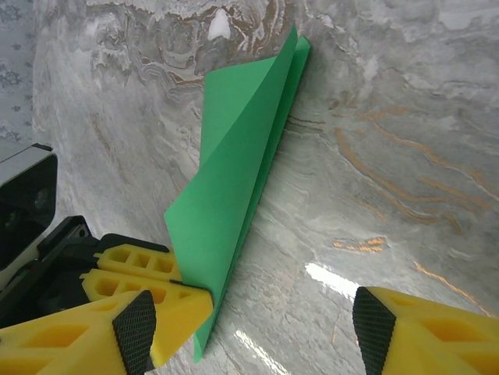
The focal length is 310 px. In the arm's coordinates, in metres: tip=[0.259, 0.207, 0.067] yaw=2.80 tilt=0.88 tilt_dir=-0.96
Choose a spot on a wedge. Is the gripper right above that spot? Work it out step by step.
Wedge: pixel (238, 180)
Spot straight below the gripper: (343, 268)
Offset right in the picture ≈ -0.034 m
Offset up in the picture ≈ 0.040 m
Picture right, in the arm's axes = (cos(yaw), sin(yaw)) = (cos(2.80), sin(2.80)) = (-0.942, 0.335)
Picture up, in the arm's axes = (-sin(yaw), cos(yaw)) = (-0.335, -0.942)
Move = offset right · picture right + offset up · picture up = -0.034 · (-0.942, 0.335) + 0.040 · (-0.335, -0.942) = (0.019, -0.049) m
Goal = tip + move = (0.259, 0.207) + (0.019, -0.049) = (0.278, 0.158) m
Distance to move = √(0.019² + (-0.049)²) = 0.053 m
Lined up (within 0.02 m)? 0.053 ≥ 0.02, so no
